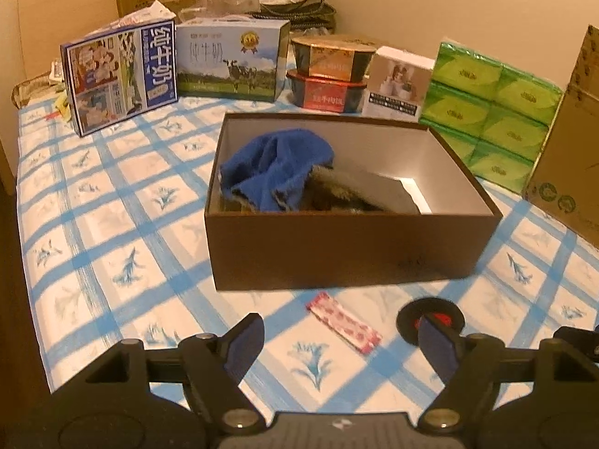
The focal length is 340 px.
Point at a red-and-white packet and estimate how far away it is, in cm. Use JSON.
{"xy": [363, 337], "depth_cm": 37.1}
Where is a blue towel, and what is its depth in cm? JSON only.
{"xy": [269, 173], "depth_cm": 45.2}
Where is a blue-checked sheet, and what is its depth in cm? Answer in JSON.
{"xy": [115, 256], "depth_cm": 39.1}
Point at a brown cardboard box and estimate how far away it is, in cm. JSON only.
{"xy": [289, 250], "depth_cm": 35.8}
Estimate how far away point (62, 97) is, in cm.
69.9
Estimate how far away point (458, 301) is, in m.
0.434
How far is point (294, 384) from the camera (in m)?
0.321
